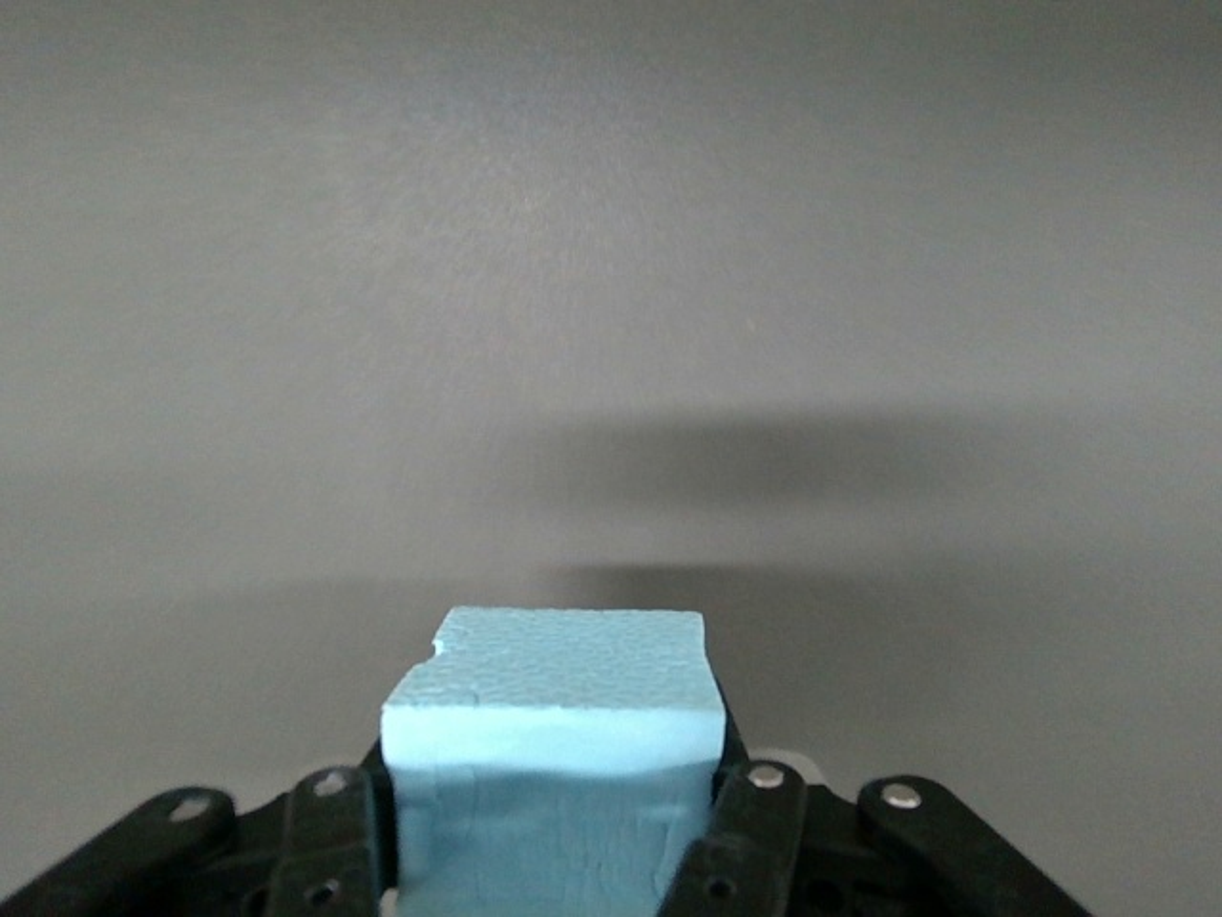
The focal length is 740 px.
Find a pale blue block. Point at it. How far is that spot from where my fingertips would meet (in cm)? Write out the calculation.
Where the fingertips would meet: at (570, 746), depth ≈ 16.4 cm
Pale blue block: at (554, 744), depth ≈ 11.6 cm
Forward = object depth - fingertip depth = 11.6 - 16.4 = -4.8 cm
Right of the fingertips ≈ 0.1 cm
Down from the fingertips ≈ -1.9 cm
Straight-line distance = √(forward² + right² + down²) = √((-4.8)² + 0.1² + (-1.9)²) = 5.2 cm
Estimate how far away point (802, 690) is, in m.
0.26
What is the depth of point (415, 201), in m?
0.24
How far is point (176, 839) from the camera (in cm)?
10.1
